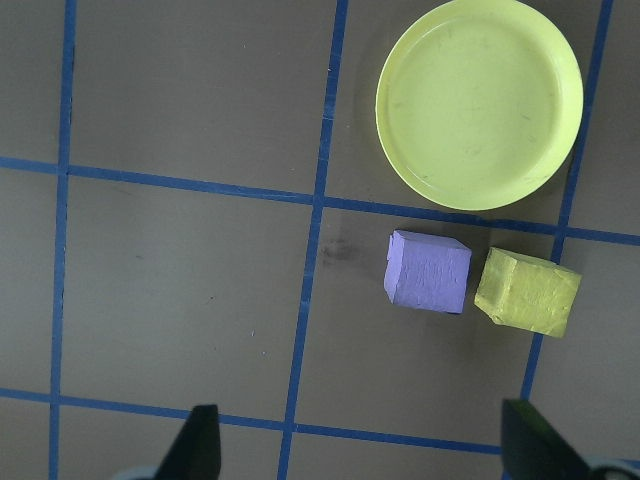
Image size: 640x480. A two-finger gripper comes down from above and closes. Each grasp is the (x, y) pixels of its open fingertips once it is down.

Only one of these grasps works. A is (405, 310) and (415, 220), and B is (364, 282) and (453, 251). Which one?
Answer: A

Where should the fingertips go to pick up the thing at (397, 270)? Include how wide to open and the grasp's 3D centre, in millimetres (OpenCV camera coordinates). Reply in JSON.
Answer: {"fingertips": [[421, 314], [422, 220]], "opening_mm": 89, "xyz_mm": [90, 27, 423]}

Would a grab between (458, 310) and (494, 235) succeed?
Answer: No

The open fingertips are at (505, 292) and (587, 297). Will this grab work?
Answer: No

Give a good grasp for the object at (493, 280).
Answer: [[514, 334], [529, 241]]

